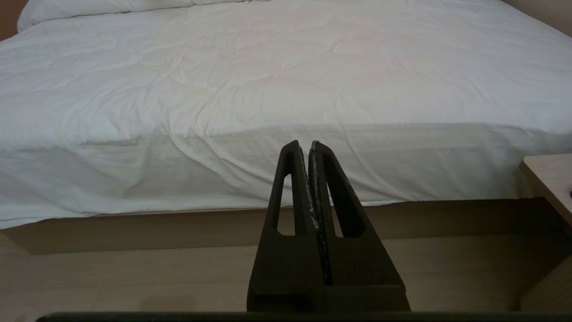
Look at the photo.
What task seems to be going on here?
The gripper is facing a piece of bedroom furniture with nothing visibly held, so the exact task isn't clear.
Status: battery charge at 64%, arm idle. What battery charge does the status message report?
64%
For this image, determine the depth of pixel <525, 226>.
100.9 centimetres
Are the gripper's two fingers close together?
Yes, they are close together.
How far does the camera sit from pixel <208, 282>?
94.7 centimetres
From this vantage point, how far off is pixel <195, 55>?
86.9 centimetres
Which one is less deep in the scene, pixel <248, 242> or the bed at <286, 89>?
the bed at <286, 89>
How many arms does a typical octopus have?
Eight arms
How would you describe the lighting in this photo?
The lighting is soft and somewhat dim, with shadow along the lower part of the scene.
